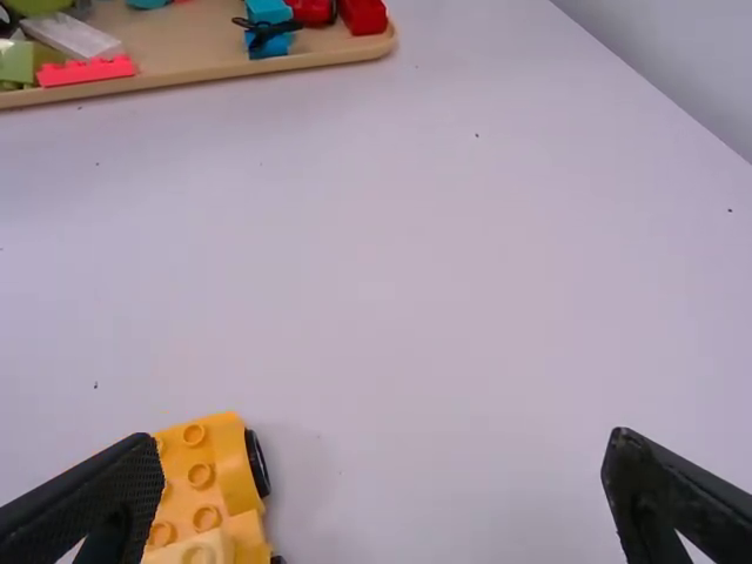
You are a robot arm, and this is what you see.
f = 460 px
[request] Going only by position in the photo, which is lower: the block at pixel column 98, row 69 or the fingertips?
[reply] The fingertips
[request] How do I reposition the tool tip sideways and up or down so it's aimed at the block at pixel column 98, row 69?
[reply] Left: 8.3 inches; up: 2.8 inches
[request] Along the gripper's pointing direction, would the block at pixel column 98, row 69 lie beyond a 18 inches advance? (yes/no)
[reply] No
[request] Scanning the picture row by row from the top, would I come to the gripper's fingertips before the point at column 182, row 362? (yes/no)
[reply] No
